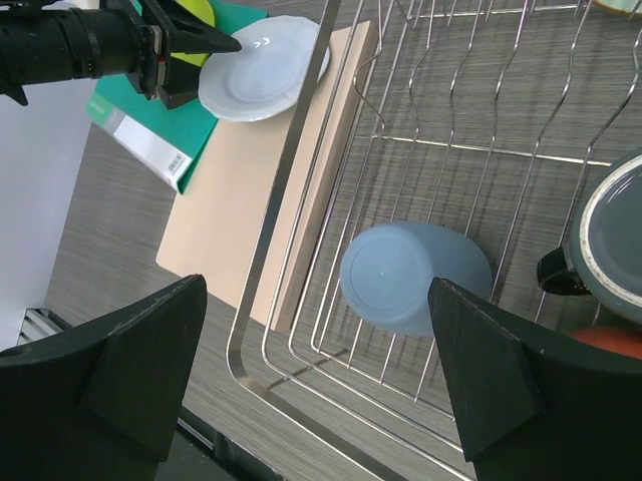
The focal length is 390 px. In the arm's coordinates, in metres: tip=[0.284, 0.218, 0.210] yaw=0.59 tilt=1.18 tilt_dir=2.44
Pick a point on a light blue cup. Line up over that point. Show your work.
Light blue cup: at (391, 265)
Spot straight below the gripper: (383, 298)
Offset right in the image ≈ 0.006 m
Offset up in the image ≈ 0.016 m
Image right, in the arm's axes = (cos(yaw), sin(yaw)) = (cos(0.59), sin(0.59)) = (0.831, 0.556)
Image up, in the arm's axes = (-sin(yaw), cos(yaw)) = (-0.556, 0.831)
Move = offset right × image right + offset up × image up = 0.006 × (0.831, 0.556) + 0.016 × (-0.556, 0.831) = (-0.004, 0.017) m
New position = tip + move = (0.284, 0.218) + (-0.004, 0.017) = (0.280, 0.235) m
Length of the move = √((-0.004)² + 0.017²) = 0.017 m
Already lined up (within 0.02 m)? 0.017 < 0.02, so yes
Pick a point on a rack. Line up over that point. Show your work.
Rack: at (498, 105)
Spot straight below the gripper: (383, 298)
Offset right in the image ≈ 0.048 m
Offset up in the image ≈ 0.159 m
Image right, in the arm's axes = (cos(yaw), sin(yaw)) = (cos(0.59), sin(0.59)) = (0.831, 0.556)
Image up, in the arm's axes = (-sin(yaw), cos(yaw)) = (-0.556, 0.831)
Move = offset right × image right + offset up × image up = 0.048 × (0.831, 0.556) + 0.159 × (-0.556, 0.831) = (-0.049, 0.159) m
New position = tip + move = (0.284, 0.218) + (-0.049, 0.159) = (0.235, 0.377) m
Length of the move = √((-0.049)² + 0.159²) = 0.166 m
Already lined up (within 0.02 m)? 0.166 ≥ 0.02, so no
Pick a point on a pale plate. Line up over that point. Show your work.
Pale plate: at (253, 84)
Spot straight below the gripper: (383, 298)
Offset right in the image ≈ -0.193 m
Offset up in the image ≈ 0.248 m
Image right, in the arm's axes = (cos(yaw), sin(yaw)) = (cos(0.59), sin(0.59)) = (0.831, 0.556)
Image up, in the arm's axes = (-sin(yaw), cos(yaw)) = (-0.556, 0.831)
Move = offset right × image right + offset up × image up = -0.193 × (0.831, 0.556) + 0.248 × (-0.556, 0.831) = (-0.298, 0.099) m
New position = tip + move = (0.284, 0.218) + (-0.298, 0.099) = (-0.014, 0.317) m
Length of the move = √((-0.298)² + 0.099²) = 0.314 m
Already lined up (within 0.02 m)? 0.314 ≥ 0.02, so no
